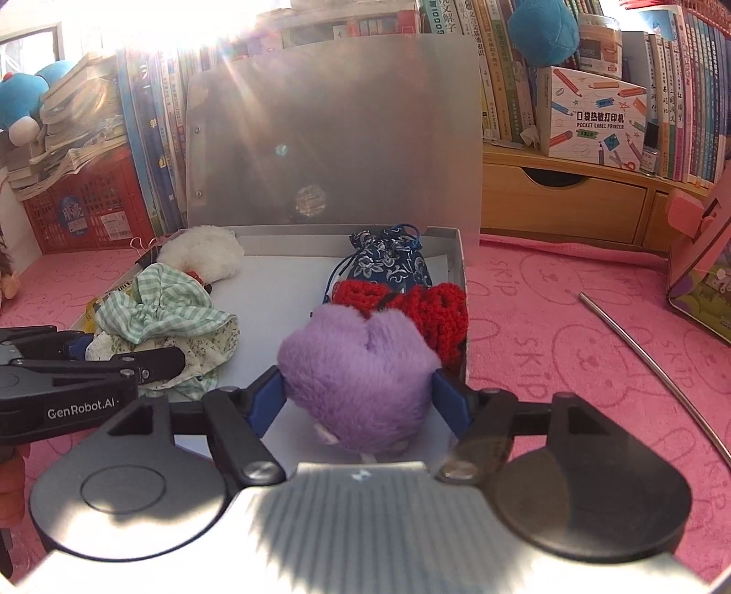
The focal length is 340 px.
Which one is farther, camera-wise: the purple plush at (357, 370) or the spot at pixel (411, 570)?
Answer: The purple plush at (357, 370)
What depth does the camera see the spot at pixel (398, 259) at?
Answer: Around 24.6 centimetres
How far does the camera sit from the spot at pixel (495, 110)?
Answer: Around 32.0 centimetres
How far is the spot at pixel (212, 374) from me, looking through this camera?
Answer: Around 20.1 centimetres
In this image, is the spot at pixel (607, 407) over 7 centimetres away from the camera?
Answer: Yes
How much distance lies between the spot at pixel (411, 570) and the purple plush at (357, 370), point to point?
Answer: Around 9.0 centimetres
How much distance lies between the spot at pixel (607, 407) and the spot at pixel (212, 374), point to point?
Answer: Around 25.4 centimetres
